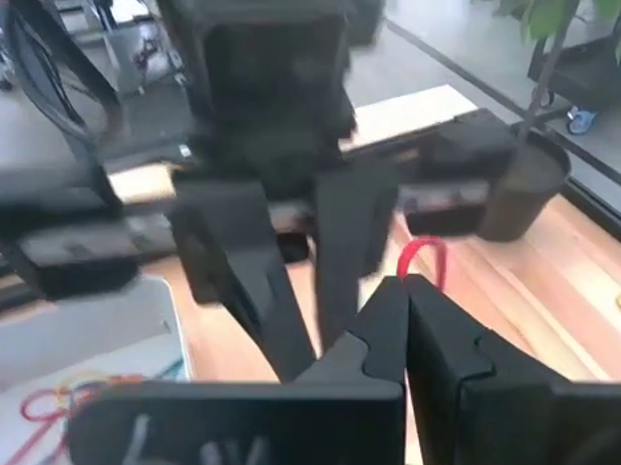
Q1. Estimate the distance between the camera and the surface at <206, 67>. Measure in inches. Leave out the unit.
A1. 5.5

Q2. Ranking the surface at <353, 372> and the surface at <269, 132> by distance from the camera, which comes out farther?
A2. surface at <269, 132>

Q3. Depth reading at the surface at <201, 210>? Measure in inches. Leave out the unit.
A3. 5.4

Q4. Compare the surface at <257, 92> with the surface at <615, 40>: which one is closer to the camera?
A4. surface at <257, 92>

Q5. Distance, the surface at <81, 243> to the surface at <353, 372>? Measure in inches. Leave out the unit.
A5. 5.1

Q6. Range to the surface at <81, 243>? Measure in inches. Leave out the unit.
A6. 6.2

